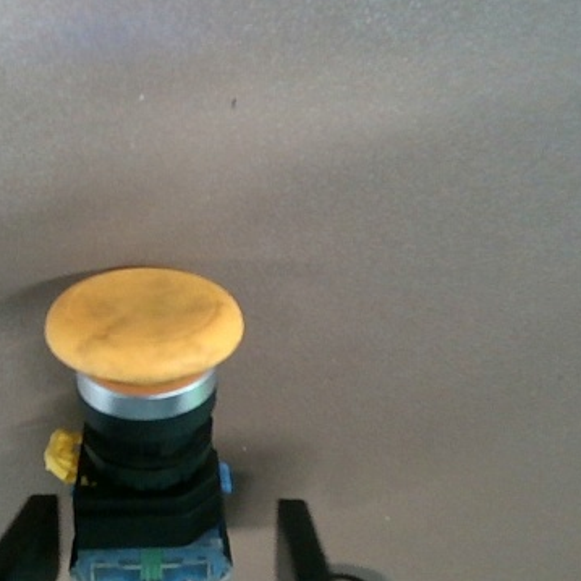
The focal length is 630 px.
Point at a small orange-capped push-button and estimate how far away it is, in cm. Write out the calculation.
Pixel: (138, 329)
Opposite edges: (46, 330), (241, 330)
Size in pixels = 241 - 46 = 195 px
Physical size: about 3.7 cm
Distance = focal length * physical size / size in pixels = 630 * 3.7 / 195 = 12.0 cm
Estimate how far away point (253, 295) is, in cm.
14.3
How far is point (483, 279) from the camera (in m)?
0.145
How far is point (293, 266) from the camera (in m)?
0.141
